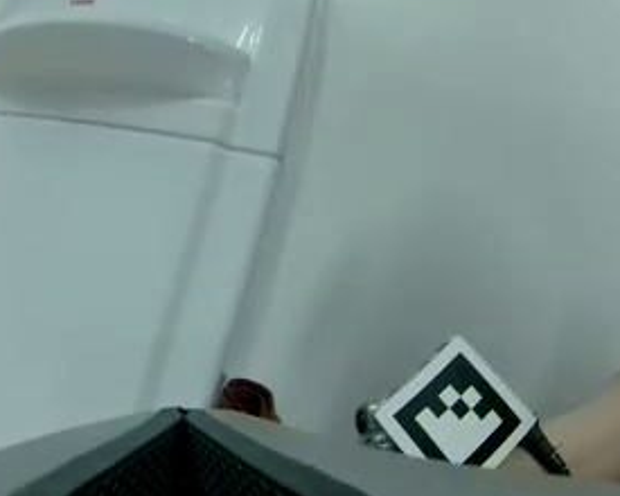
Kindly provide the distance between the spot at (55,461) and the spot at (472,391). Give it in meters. 0.193
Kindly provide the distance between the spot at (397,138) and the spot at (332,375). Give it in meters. 0.318
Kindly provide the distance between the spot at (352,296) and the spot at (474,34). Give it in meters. 0.447
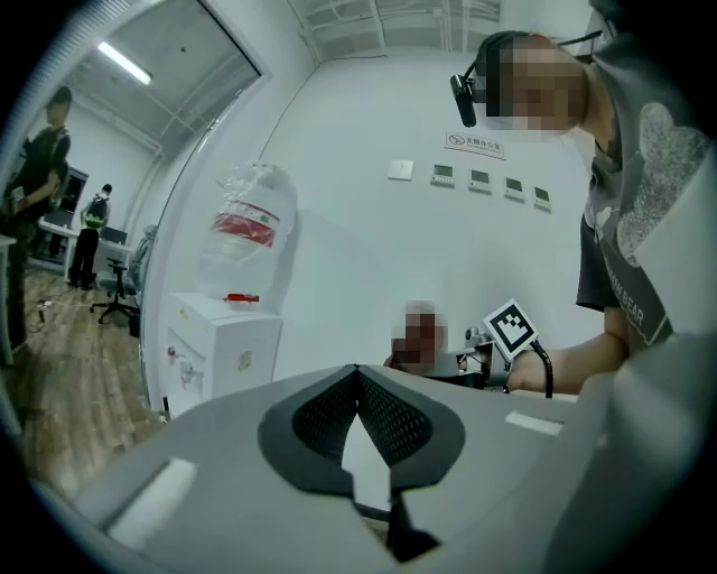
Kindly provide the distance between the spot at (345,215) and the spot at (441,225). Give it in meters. 0.327
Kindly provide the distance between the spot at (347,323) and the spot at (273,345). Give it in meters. 0.286
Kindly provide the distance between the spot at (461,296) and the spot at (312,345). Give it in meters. 0.501
